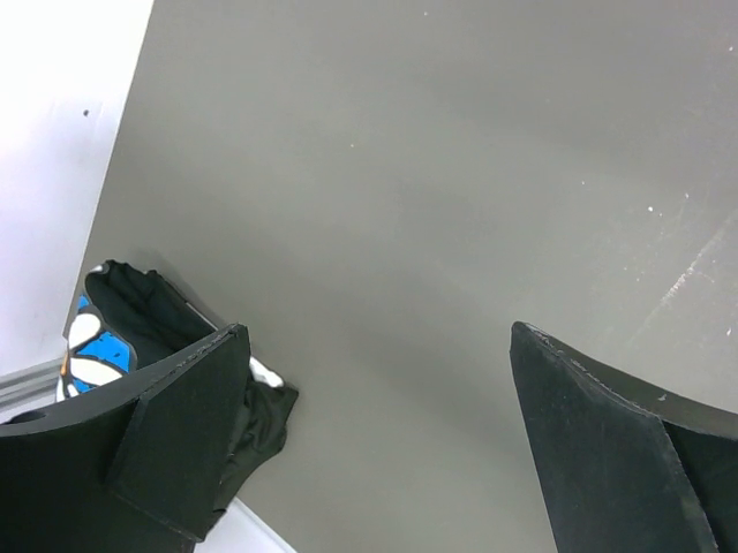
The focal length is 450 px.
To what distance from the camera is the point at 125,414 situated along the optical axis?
79 mm

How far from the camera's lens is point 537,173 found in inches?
12.56

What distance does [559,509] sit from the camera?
0.11 meters

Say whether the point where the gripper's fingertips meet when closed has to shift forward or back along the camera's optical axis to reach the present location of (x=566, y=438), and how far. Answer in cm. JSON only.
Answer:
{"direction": "back", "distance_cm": 4.5}

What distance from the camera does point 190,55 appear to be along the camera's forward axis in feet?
1.39

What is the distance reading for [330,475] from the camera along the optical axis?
1.416ft

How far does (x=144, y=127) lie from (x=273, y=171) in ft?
0.55

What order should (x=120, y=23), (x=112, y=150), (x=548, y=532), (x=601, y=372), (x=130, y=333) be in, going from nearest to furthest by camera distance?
(x=601, y=372), (x=548, y=532), (x=130, y=333), (x=120, y=23), (x=112, y=150)

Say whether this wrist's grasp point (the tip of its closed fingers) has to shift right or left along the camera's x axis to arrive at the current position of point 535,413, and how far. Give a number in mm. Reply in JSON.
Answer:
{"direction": "right", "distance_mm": 44}

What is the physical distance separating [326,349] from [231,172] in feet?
0.62

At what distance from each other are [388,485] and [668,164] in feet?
1.11

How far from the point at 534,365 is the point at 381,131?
0.28 meters

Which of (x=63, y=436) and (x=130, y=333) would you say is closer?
(x=63, y=436)

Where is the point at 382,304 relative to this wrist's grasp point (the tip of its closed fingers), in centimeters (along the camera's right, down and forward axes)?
(0.5, 0.4, 23.4)

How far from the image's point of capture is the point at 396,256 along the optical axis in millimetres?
371

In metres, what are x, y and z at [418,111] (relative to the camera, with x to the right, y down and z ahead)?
(0.033, -0.128, 0.347)

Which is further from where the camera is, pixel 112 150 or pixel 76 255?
pixel 76 255

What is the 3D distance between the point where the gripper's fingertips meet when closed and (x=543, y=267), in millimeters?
217

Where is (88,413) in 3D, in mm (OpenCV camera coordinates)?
(-49, 23, 77)

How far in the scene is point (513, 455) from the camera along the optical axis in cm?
35.6

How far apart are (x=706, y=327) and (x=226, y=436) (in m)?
0.31

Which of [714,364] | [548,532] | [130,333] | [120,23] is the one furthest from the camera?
[120,23]

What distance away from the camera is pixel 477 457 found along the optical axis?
1.210 ft

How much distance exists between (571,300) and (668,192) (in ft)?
0.30

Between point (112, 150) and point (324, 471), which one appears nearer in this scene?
point (324, 471)

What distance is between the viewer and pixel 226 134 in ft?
1.38

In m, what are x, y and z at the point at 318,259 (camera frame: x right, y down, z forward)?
(-0.050, -0.016, 0.401)
